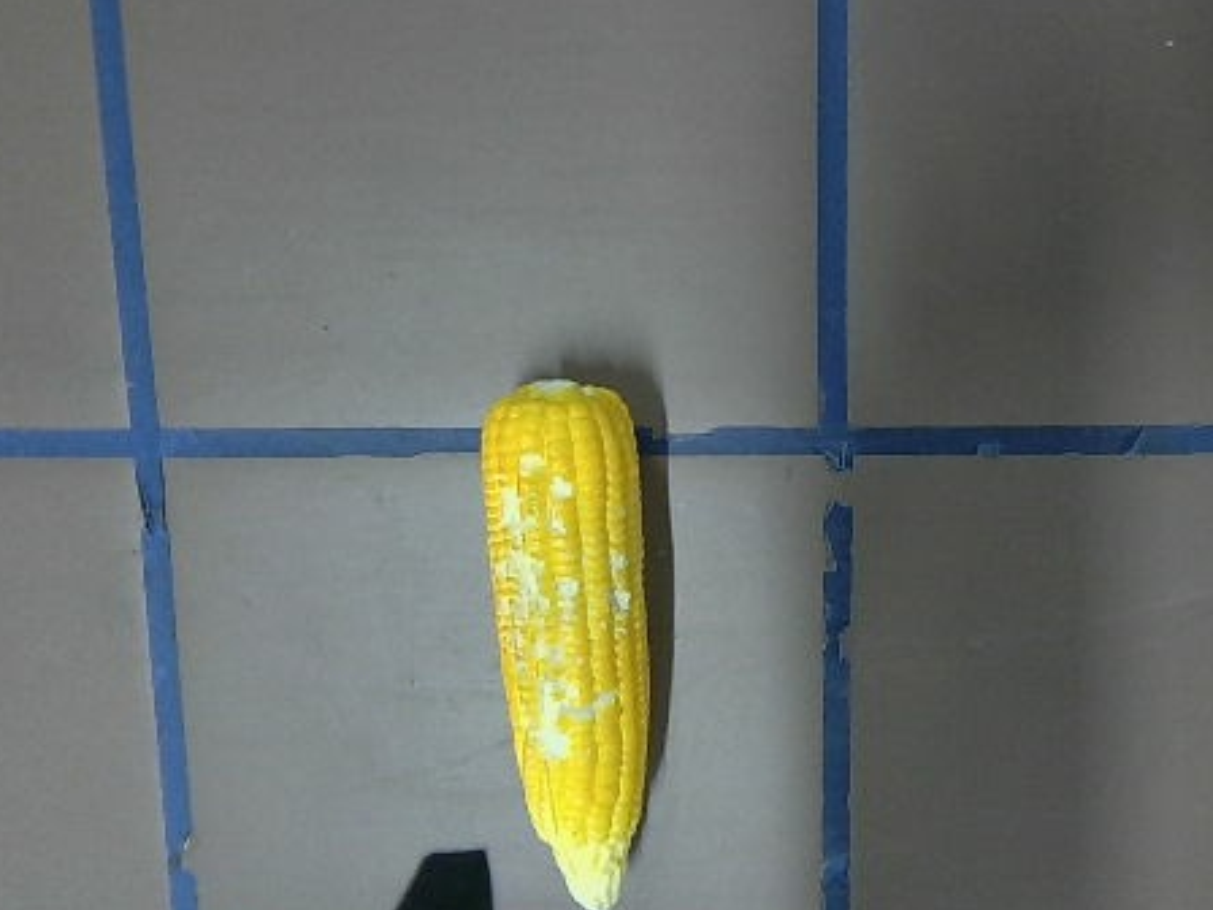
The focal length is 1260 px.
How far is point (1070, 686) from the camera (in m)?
0.445
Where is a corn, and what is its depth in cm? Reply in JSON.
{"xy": [559, 440], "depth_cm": 38.6}
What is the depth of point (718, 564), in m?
0.440
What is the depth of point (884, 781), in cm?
45.2
